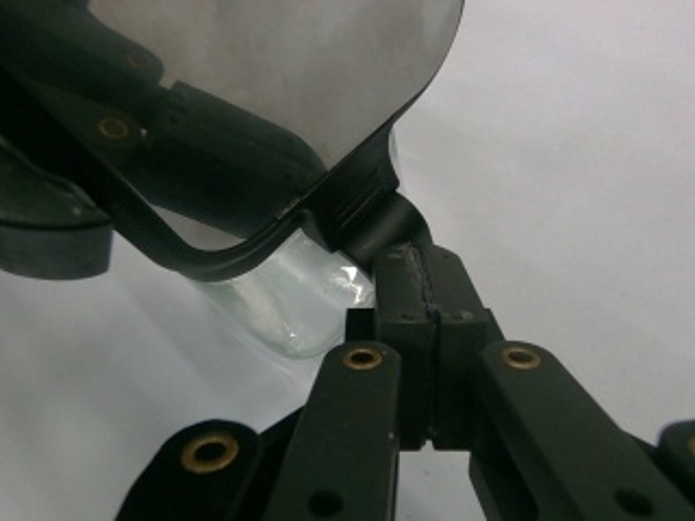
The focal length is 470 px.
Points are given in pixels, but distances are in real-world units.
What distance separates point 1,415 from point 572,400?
0.720ft

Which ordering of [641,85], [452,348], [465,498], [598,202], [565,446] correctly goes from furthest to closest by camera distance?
[641,85] > [598,202] > [465,498] > [452,348] > [565,446]

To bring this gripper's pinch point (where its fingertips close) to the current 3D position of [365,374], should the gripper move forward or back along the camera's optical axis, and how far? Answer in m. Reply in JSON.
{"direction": "back", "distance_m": 0.045}

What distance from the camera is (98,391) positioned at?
0.188 metres

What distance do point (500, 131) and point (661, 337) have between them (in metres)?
0.105

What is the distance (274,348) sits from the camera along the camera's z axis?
17.8cm

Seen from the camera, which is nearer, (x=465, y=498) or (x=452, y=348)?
(x=452, y=348)

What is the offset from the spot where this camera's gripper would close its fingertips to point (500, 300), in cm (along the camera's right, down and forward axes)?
(3.9, 0.8, 5.2)

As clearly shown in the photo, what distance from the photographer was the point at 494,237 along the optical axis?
177 millimetres

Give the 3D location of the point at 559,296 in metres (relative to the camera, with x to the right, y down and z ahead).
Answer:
(0.073, 0.012, 0.159)

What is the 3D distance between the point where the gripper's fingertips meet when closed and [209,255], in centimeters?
4.6

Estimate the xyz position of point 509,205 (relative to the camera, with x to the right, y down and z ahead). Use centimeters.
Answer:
(6.4, -2.2, 18.2)

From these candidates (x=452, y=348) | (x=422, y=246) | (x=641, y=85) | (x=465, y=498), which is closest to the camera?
(x=452, y=348)

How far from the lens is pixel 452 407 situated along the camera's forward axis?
0.251ft

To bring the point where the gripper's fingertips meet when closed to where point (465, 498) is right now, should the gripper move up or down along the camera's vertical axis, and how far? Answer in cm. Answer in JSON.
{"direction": "down", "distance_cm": 6.4}

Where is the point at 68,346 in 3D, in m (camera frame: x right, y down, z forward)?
(-0.116, 0.036, 0.204)

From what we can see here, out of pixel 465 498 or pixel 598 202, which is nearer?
pixel 465 498

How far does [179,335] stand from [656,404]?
0.169 meters

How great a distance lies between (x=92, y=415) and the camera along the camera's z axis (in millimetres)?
184

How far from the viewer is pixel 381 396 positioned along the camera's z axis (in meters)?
0.062

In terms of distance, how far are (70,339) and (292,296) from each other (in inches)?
3.88

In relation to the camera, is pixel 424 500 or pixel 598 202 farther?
pixel 598 202

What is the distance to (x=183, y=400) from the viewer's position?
17.7 cm

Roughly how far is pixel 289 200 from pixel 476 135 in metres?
0.137

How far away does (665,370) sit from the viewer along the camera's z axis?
0.138 metres

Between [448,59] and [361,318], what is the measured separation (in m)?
0.189

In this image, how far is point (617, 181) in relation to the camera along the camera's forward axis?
17.4cm
